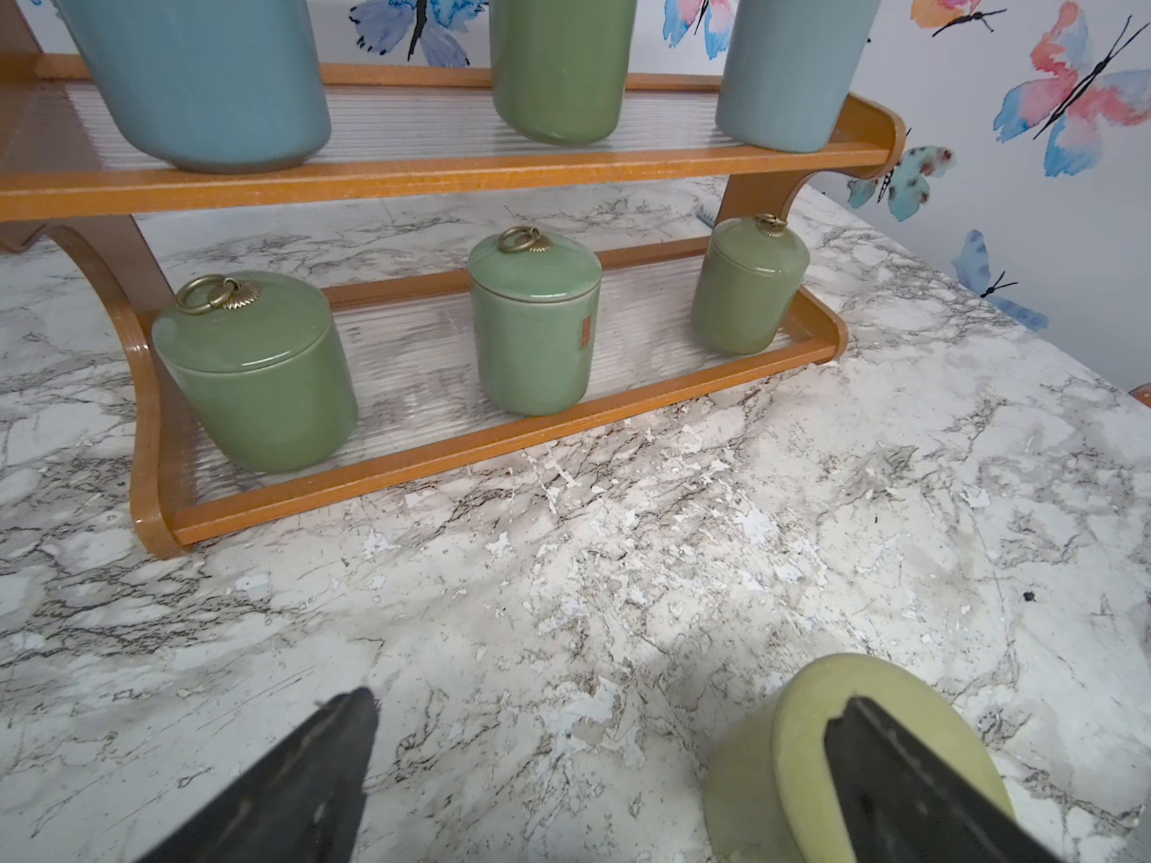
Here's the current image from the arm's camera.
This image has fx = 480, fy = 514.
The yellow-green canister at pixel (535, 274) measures 7.2 centimeters across.
